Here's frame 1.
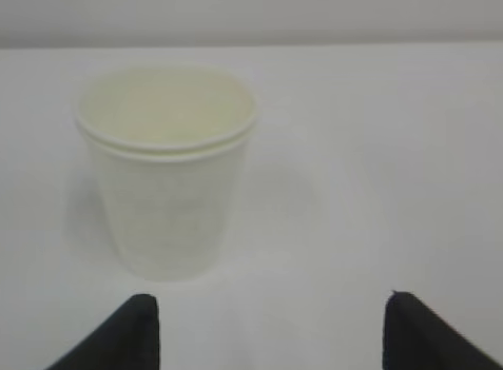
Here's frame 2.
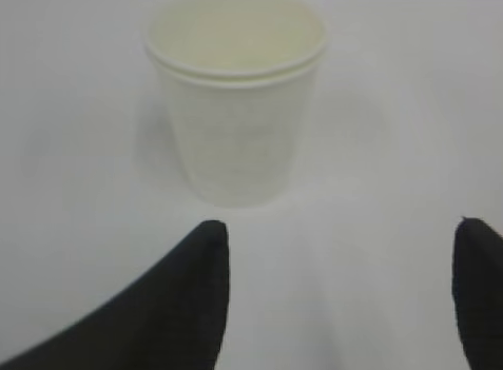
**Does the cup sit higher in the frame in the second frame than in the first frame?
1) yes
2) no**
1)

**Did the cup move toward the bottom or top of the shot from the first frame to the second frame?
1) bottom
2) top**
2)

